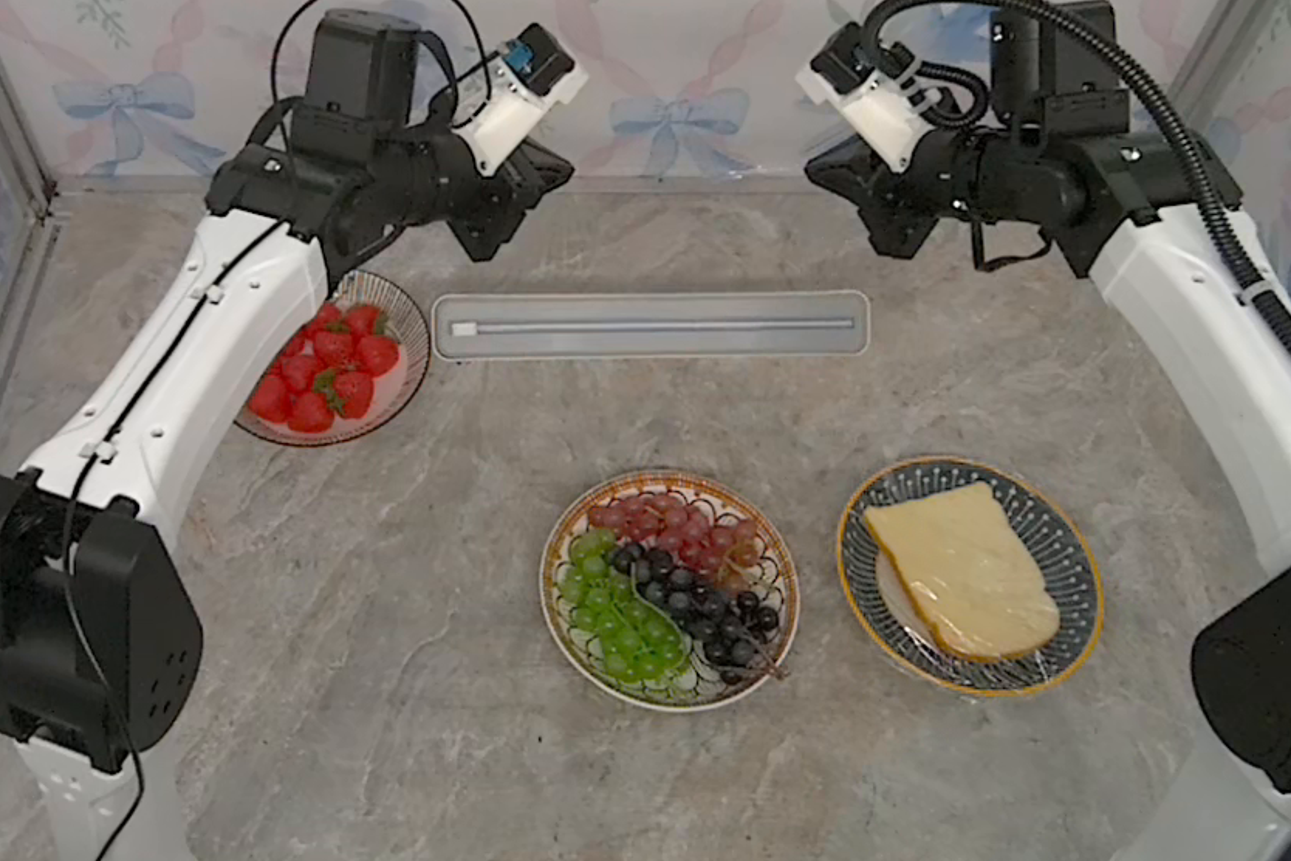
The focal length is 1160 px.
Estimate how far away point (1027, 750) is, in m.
0.869
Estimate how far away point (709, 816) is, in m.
0.840
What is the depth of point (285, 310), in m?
0.587
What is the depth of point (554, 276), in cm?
116.2
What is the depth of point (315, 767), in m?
0.857
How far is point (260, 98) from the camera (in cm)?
119.2
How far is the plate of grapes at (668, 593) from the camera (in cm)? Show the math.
True size ≈ 21.0 cm
Opposite edges: (536, 593), (801, 593)
Size in the image = 801 - 536 = 265 px
Distance from the camera = focal length · true size / size in the image = 1160 · 21.0 / 265 = 91.9 cm
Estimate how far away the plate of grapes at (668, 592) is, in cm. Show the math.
True size ≈ 19.7 cm
Opposite edges: (668, 471), (668, 714)
Size in the image = 714 - 471 = 243 px
Distance from the camera = focal length · true size / size in the image = 1160 · 19.7 / 243 = 94.0 cm
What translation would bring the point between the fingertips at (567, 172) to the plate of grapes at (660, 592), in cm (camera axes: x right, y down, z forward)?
7.5, 31.7, 7.1
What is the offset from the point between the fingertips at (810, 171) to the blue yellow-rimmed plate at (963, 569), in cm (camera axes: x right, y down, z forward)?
14.3, 30.6, 8.4
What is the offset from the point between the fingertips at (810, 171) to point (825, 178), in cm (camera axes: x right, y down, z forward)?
0.8, 0.7, -1.3
